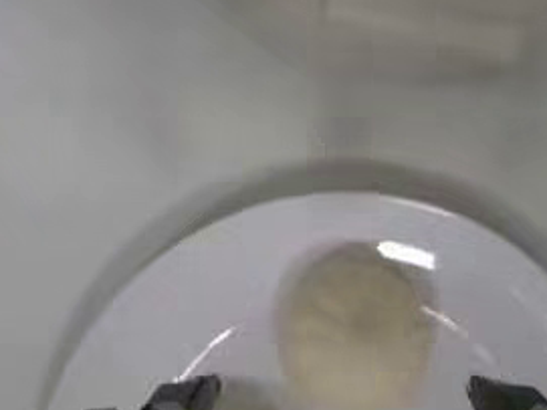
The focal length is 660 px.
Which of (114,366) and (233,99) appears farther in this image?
(233,99)

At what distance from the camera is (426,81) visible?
1.270ft

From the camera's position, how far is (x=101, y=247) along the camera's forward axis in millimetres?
359

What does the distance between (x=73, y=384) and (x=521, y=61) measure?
31.0 centimetres

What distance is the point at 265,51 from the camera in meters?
0.385

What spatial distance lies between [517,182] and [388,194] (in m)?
0.078

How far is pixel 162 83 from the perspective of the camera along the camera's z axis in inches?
14.89

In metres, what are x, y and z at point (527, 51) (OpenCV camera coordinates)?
(0.154, -0.093, 0.394)

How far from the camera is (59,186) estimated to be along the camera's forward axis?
1.195 ft

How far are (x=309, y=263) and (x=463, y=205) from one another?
0.322 ft

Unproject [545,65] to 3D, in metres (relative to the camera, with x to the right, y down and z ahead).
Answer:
(0.165, -0.084, 0.394)

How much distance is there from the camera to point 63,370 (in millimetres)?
347

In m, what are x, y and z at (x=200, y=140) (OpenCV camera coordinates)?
(-0.040, -0.036, 0.373)

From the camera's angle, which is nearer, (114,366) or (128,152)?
(114,366)

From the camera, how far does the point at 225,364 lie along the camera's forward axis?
13.56 inches

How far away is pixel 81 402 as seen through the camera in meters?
0.327

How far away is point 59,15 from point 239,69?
0.104m

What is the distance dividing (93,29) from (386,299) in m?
0.222

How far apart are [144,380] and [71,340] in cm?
4.6

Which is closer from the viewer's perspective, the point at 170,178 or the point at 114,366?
the point at 114,366

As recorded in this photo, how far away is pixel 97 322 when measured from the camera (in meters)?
0.330
